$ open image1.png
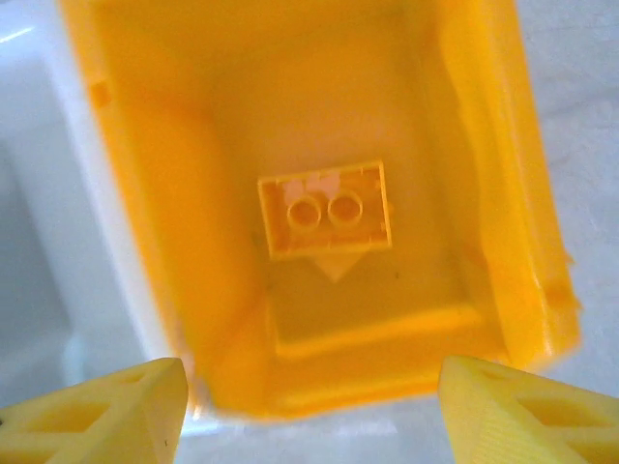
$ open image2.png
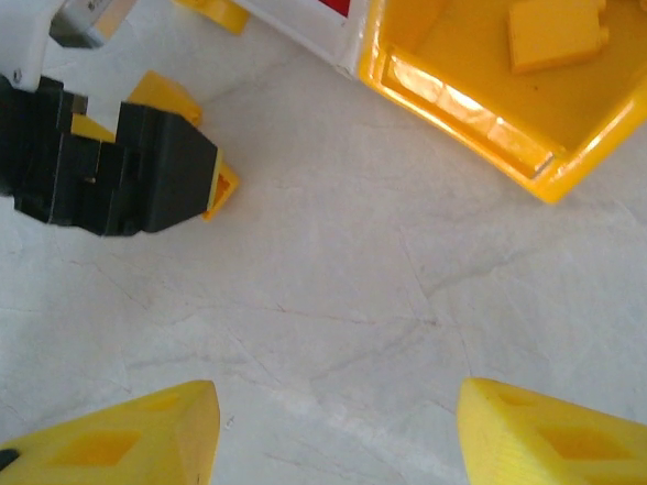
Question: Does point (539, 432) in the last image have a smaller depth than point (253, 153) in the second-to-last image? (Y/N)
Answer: Y

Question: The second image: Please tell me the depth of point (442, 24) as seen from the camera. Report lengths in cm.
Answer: 24.0 cm

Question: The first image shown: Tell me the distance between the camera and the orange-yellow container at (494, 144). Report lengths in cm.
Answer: 11.0 cm

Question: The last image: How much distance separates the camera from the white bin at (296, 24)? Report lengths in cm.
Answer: 23.5 cm

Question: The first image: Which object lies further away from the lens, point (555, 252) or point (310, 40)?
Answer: point (310, 40)

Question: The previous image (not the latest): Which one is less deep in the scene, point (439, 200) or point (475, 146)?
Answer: point (475, 146)

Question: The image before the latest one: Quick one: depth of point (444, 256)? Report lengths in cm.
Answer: 18.0 cm

